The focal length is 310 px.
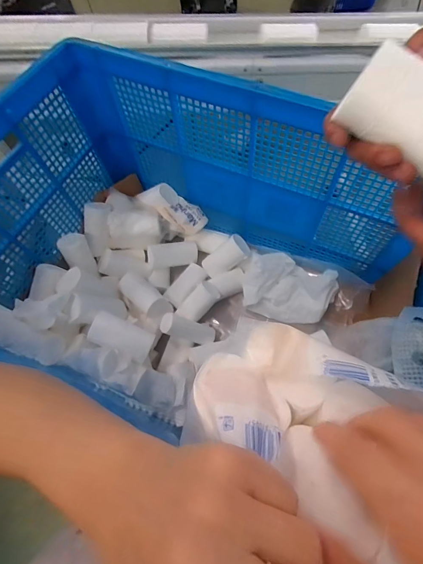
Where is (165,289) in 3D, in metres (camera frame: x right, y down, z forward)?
(-0.127, 0.020, 0.859)

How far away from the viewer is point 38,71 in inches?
20.96

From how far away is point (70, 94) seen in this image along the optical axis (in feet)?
2.00

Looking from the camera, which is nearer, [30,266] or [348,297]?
[30,266]

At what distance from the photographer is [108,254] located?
2.597 feet

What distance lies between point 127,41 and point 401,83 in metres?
0.76

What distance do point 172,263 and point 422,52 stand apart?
0.72m

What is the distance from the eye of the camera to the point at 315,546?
11.6 cm

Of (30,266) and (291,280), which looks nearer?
(30,266)

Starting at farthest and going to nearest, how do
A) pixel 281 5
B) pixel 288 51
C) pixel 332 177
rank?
pixel 281 5
pixel 288 51
pixel 332 177

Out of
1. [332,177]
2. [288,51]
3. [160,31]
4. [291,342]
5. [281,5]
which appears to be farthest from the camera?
[281,5]

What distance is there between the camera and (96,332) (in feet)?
2.06

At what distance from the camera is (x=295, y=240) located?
0.78 metres

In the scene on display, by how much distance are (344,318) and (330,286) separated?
11.9 centimetres

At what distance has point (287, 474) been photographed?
16.8 centimetres

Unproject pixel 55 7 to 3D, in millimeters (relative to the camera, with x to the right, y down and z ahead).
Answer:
(-1048, -1848, 2110)

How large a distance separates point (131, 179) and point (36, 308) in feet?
1.33

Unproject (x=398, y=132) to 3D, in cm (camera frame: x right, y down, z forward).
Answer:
(14.6, -11.6, 23.9)

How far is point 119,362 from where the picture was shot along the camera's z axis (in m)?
0.64

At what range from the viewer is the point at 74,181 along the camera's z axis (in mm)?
710

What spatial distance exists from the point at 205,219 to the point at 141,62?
394 mm

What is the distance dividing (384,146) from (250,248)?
62.3 cm
